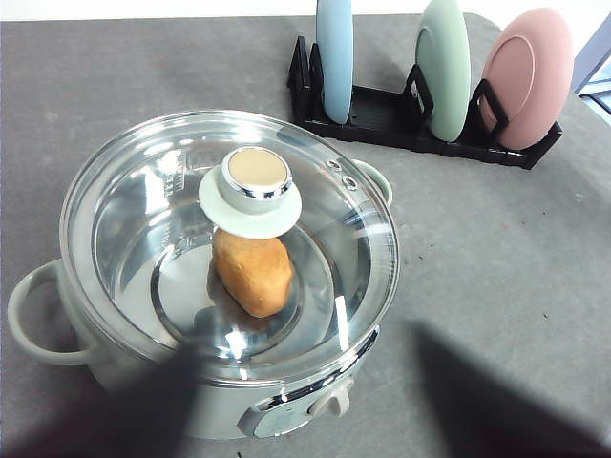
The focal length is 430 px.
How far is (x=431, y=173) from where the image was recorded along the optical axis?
25.68 inches

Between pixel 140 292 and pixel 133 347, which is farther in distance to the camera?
pixel 140 292

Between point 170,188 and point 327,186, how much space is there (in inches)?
5.54

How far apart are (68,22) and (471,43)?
787 mm

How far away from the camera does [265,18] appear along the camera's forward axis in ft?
2.62

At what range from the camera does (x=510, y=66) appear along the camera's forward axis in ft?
2.11

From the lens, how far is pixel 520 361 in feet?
1.59

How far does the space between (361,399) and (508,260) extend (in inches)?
11.68

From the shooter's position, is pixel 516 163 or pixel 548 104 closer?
pixel 548 104

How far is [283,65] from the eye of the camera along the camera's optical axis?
0.72 meters

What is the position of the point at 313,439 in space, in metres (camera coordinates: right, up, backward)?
(-0.004, -0.184, -0.379)

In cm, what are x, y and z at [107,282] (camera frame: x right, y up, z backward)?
(-14.2, -3.7, -29.3)

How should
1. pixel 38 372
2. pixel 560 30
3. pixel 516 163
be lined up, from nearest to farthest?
pixel 38 372 < pixel 560 30 < pixel 516 163

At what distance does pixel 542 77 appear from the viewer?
575 millimetres

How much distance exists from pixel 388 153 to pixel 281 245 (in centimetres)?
34.9

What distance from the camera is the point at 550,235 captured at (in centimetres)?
63.5

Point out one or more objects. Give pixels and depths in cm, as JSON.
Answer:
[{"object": "potato", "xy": [253, 272], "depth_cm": 34.4}, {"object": "pink plate", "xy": [527, 75], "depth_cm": 60.2}]

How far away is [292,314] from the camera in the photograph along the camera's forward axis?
0.41 meters
